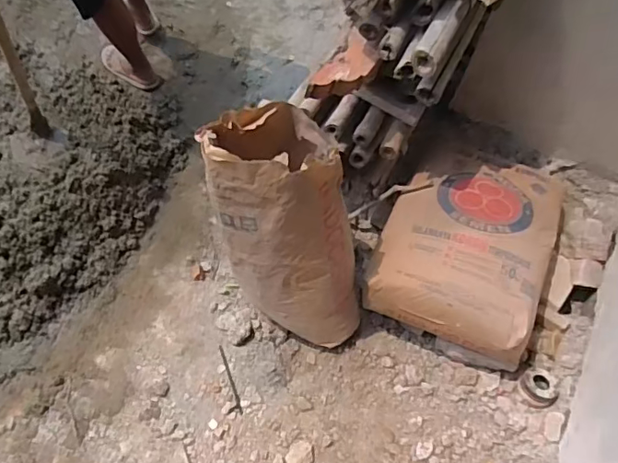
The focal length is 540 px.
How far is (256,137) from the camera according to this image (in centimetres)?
115.5

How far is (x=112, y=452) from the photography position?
1271mm

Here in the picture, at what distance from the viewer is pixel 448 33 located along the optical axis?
1132 millimetres

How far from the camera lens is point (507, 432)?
1.26 meters

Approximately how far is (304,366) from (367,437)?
222 mm

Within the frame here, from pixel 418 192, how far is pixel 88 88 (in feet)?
3.76

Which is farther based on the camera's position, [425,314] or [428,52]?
[425,314]

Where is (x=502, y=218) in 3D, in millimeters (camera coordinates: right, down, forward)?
(472, -32, 1333)

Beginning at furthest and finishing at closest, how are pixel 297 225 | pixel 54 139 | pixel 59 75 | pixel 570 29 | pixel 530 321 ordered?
pixel 59 75 > pixel 54 139 > pixel 570 29 > pixel 530 321 > pixel 297 225

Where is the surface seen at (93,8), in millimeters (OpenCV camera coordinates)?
(-639, -661, 1581)

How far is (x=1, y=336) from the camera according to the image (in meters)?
1.45

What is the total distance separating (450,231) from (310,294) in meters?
0.37

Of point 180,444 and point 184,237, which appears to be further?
point 184,237

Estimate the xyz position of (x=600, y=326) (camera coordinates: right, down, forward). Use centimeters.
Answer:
(69.8, 22.8, 131.8)

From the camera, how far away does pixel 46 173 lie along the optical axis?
156.1cm

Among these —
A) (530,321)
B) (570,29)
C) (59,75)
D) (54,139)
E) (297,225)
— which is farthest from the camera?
(59,75)

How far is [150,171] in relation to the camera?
5.328 ft

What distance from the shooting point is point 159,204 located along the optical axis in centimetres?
163.2

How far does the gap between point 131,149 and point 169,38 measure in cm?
65.3

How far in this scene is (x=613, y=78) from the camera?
1436mm

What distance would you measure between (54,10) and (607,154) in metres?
1.99

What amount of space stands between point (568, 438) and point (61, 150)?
1.57 metres
